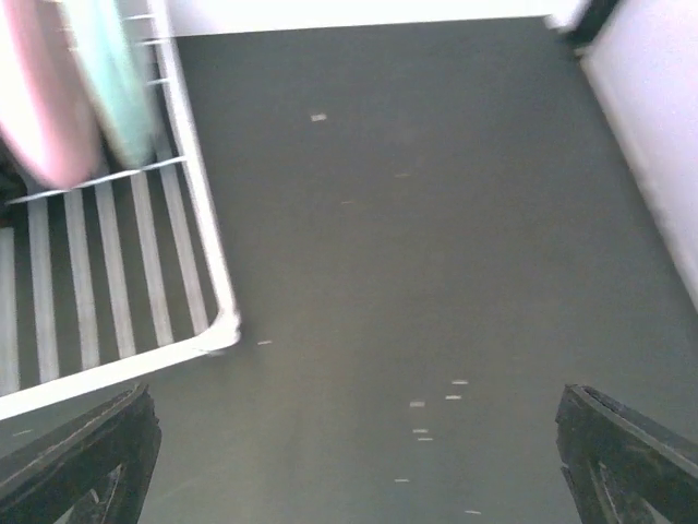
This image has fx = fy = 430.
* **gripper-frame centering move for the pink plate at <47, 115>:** 22.7cm left, then 3.4cm up
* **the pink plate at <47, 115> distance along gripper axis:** 25.3cm
